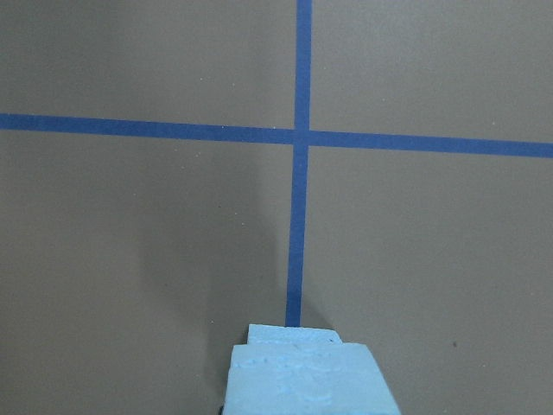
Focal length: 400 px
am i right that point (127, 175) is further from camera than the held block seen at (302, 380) yes
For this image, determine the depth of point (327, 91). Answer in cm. 27 centimetres
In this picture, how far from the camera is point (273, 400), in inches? 5 inches
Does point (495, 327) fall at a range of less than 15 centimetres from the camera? no
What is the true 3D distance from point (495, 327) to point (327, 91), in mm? 199 millimetres
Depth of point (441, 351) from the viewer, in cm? 28 centimetres
